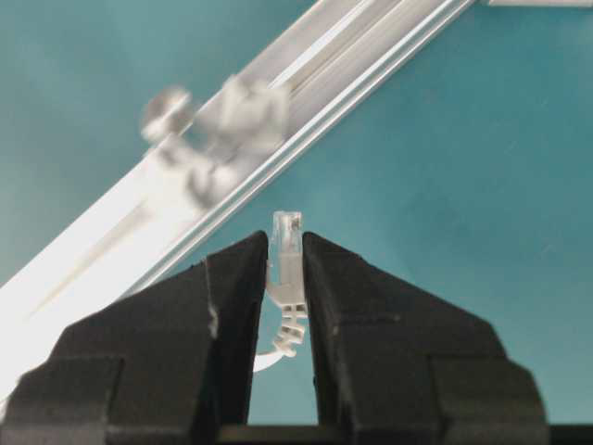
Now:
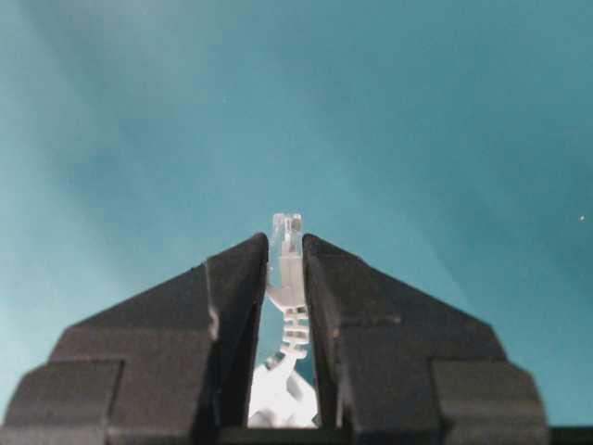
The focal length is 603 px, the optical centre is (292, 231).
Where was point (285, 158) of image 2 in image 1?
out of view
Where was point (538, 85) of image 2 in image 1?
out of view
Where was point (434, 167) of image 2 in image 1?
out of view
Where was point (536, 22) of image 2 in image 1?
out of view
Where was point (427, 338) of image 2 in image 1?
on the gripper
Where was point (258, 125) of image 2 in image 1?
out of view
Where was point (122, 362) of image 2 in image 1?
on the gripper
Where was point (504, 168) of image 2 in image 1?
out of view
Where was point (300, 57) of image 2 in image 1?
out of view
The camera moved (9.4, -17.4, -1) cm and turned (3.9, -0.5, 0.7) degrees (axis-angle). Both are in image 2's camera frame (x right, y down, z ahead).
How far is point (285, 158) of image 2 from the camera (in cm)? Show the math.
In image 1: out of view, so can't triangulate
Depth by eye ≈ 24.5 cm
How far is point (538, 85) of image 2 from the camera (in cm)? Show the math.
In image 1: out of view, so can't triangulate
Depth by eye ≈ 23.5 cm
